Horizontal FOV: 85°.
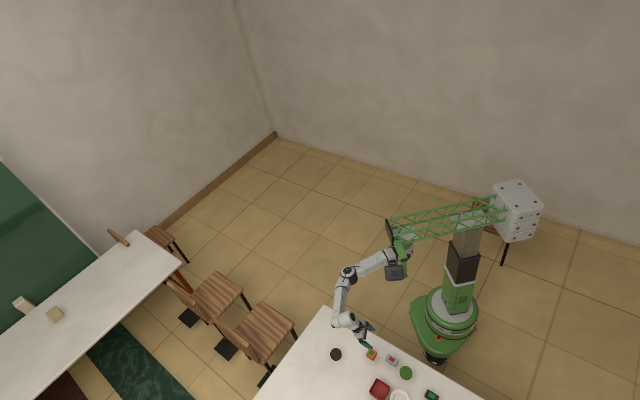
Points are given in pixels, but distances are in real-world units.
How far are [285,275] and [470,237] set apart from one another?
2.27 metres

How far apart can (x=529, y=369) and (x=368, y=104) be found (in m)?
3.13

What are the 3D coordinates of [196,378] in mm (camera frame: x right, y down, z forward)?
(-1137, 1644, 3230)

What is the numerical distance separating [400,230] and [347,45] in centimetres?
263.4

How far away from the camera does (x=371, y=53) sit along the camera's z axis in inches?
150.08

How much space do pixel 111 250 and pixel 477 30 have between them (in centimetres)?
401.8

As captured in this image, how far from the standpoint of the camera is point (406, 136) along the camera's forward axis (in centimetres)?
426.2

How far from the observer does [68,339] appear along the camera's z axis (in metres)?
2.87

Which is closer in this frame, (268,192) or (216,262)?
(216,262)

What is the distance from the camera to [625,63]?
2580mm

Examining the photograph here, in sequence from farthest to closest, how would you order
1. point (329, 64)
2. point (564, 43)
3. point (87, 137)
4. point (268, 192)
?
point (268, 192) > point (329, 64) > point (87, 137) > point (564, 43)

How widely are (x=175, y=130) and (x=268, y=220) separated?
5.388ft

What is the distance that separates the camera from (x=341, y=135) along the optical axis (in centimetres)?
495.7

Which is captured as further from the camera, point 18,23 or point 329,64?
point 329,64

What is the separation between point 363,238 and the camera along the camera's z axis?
4063 millimetres

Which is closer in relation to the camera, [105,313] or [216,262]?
[105,313]

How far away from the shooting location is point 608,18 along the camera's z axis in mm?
2477

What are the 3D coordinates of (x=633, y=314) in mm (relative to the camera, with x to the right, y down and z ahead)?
(2665, 973, 2981)

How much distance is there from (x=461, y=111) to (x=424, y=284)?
5.934 ft

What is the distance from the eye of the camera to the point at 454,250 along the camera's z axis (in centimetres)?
230.6

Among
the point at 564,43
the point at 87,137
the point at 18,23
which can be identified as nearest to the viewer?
the point at 564,43

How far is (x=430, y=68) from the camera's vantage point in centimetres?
351.6

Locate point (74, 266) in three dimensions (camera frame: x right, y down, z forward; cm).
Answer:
(-249.9, 67.7, 356.9)
